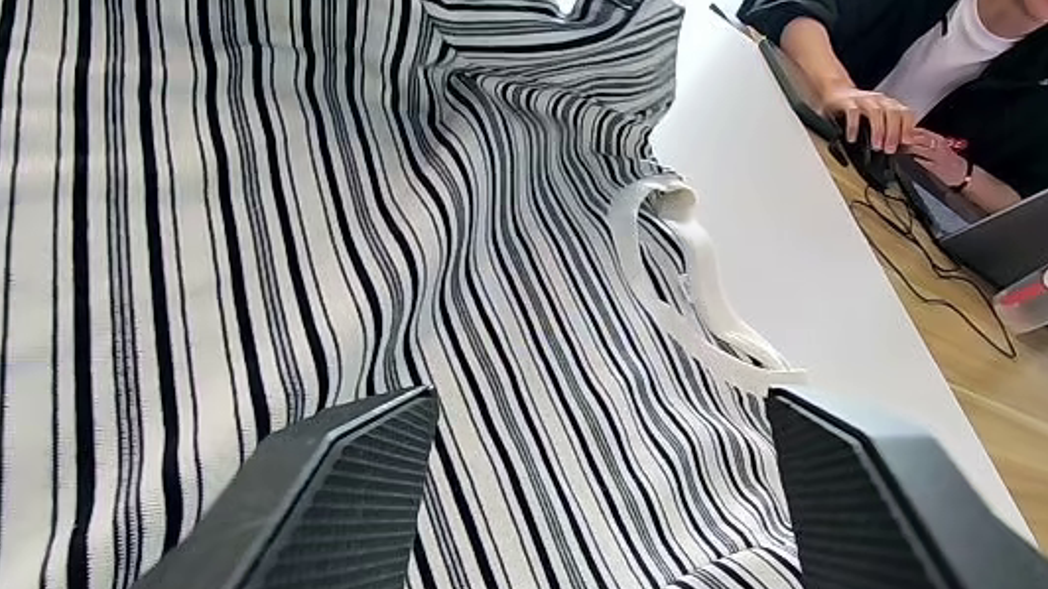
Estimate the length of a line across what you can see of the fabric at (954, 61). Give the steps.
Physical size ≈ 9.2 cm
Opposite edges: (926, 33), (972, 79)
Size in the image = √((972 - 926)² + (79 - 33)²) = 65 px
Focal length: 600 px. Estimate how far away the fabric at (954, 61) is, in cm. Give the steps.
Distance = focal length · physical size / size in the image = 600 · 9.2 / 65 = 84.9 cm
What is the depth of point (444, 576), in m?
0.161
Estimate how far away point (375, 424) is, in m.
0.080
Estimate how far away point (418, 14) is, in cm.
24.6
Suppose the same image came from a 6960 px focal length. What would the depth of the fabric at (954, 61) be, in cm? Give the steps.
Distance = focal length · physical size / size in the image = 6960 · 9.2 / 65 = 985.1 cm
